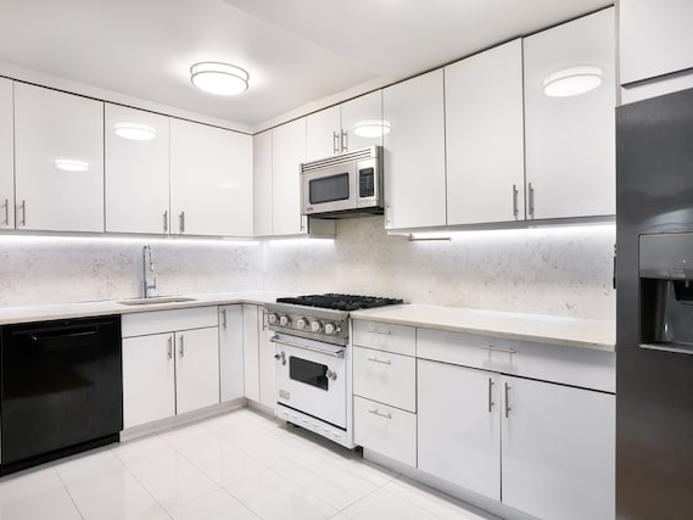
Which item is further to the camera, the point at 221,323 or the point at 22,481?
the point at 221,323

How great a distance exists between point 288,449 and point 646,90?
2648mm

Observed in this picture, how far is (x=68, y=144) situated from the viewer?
9.40 ft

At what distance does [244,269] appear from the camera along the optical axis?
4155 mm

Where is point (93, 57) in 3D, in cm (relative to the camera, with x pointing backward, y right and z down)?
(-252, -153, -123)

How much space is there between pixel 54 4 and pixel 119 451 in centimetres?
258

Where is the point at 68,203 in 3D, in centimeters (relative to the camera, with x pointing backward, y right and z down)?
(-287, -192, -39)

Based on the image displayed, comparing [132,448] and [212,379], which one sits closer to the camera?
[132,448]

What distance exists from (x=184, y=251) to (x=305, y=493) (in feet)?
7.84

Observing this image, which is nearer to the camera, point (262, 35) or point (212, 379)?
point (262, 35)

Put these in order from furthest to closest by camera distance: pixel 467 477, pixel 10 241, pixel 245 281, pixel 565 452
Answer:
1. pixel 245 281
2. pixel 10 241
3. pixel 467 477
4. pixel 565 452

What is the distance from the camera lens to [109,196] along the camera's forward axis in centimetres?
305

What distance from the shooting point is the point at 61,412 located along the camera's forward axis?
8.46 ft

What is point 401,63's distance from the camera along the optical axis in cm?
241

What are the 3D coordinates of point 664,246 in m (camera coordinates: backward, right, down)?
(-1.33, 1.05, -0.04)

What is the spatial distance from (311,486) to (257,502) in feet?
0.97

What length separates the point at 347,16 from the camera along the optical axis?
1.92 metres

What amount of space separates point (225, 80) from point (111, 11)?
0.68 m

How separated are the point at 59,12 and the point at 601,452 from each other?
3144mm

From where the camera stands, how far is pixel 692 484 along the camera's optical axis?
4.29 feet

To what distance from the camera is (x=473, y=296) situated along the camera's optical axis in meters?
2.60

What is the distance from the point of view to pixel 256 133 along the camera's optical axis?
3.84 meters

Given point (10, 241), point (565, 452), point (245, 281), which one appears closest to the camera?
point (565, 452)
